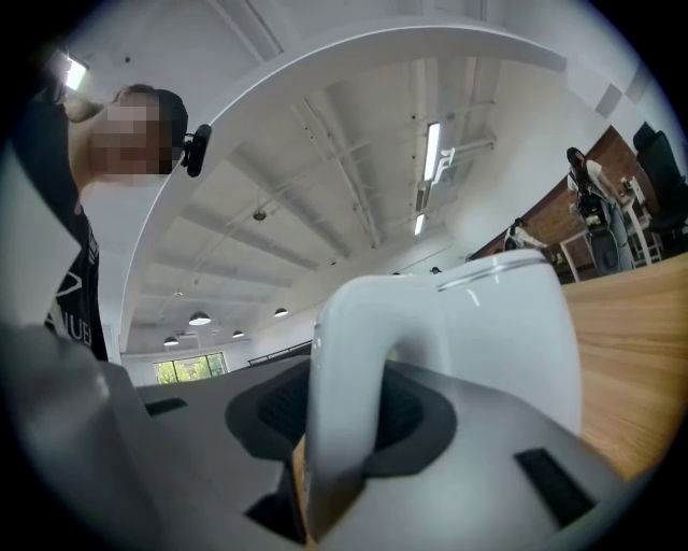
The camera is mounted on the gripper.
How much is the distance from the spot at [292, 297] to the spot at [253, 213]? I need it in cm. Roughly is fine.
550 cm.

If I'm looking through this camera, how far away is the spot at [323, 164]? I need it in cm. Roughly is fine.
244 cm.

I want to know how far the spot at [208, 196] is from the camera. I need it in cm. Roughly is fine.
226 cm.

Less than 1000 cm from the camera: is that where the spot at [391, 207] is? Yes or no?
Yes.

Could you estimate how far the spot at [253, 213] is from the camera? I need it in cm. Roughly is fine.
224 cm.

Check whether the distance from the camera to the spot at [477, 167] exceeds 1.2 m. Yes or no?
Yes.

